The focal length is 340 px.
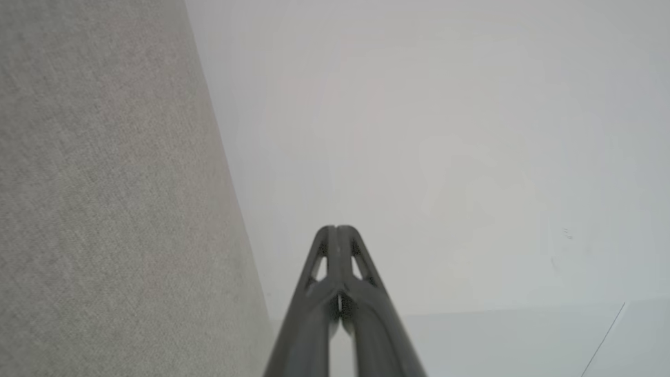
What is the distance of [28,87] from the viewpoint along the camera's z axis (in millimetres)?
157

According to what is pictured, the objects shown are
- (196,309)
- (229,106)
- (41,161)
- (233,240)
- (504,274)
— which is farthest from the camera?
(504,274)

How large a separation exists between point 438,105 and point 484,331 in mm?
610

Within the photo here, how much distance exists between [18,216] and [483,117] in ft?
1.905

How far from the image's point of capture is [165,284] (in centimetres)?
25.4

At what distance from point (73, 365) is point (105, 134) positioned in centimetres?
12.9

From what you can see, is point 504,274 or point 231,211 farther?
point 504,274

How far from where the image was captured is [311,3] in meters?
0.488

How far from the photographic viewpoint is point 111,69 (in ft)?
0.701

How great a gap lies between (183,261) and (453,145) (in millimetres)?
479

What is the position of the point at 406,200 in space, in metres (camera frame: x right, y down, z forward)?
(0.141, 0.023, 0.673)

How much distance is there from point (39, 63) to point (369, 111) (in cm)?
46.5

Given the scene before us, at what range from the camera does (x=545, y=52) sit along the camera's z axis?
0.479 m

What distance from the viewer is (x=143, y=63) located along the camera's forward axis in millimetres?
249

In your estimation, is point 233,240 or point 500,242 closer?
point 233,240

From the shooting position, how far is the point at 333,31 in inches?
19.99

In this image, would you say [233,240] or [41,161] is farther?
[233,240]

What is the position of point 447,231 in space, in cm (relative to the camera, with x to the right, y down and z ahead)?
(23.3, 8.8, 70.6)

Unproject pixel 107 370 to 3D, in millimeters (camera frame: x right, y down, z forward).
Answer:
(-133, 106, 196)

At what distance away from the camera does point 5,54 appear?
146 millimetres

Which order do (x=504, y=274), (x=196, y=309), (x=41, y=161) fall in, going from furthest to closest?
(x=504, y=274) → (x=196, y=309) → (x=41, y=161)

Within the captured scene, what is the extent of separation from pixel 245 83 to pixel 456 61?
13.27 inches

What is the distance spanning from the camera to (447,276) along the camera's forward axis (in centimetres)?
77.5
